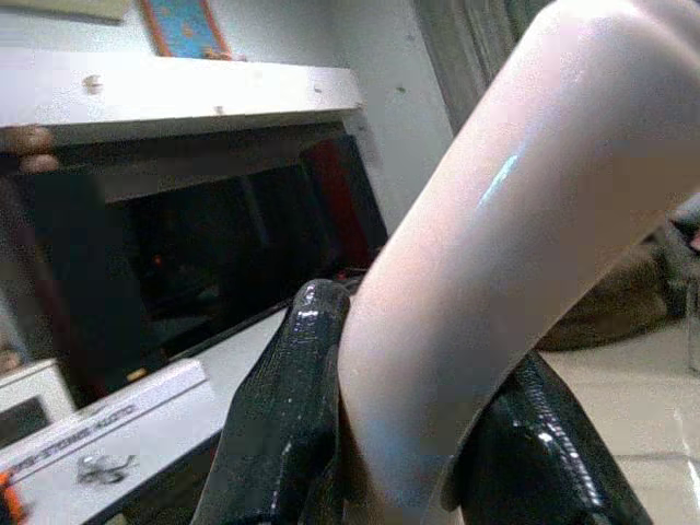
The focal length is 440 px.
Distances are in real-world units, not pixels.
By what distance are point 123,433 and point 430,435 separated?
1.090 m

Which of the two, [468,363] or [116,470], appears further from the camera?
[116,470]

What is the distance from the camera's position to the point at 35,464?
87.7 centimetres

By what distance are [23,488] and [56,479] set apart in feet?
0.200

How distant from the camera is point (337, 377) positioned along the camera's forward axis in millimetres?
64

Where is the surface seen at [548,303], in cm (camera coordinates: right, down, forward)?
(2.5, 0.6, 5.7)

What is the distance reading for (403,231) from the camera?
0.063 meters

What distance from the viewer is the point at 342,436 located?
0.063m

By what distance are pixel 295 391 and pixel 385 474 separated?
0.73 inches

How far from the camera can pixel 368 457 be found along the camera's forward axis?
0.063 m

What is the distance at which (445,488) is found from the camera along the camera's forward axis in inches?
2.56

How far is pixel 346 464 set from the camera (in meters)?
0.064

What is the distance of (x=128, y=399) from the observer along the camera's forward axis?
1002mm

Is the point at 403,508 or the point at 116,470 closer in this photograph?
the point at 403,508

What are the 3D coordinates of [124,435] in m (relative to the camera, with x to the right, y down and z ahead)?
(-0.490, 0.381, 0.956)

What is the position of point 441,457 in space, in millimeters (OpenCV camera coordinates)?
(13, 28, 62)

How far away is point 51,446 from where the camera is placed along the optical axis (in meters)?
0.919

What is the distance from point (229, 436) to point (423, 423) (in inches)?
1.01

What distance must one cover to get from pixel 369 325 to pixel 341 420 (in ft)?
0.047

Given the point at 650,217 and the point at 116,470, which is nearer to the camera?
the point at 650,217

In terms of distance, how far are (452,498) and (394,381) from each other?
0.075ft
